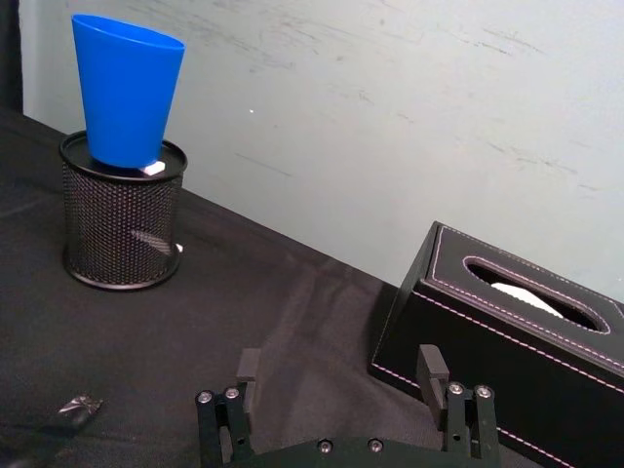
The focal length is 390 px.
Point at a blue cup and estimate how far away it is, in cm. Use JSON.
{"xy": [130, 88], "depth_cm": 22.1}
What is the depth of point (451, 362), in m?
0.276
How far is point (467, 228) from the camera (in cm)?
67.8
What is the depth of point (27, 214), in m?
0.338
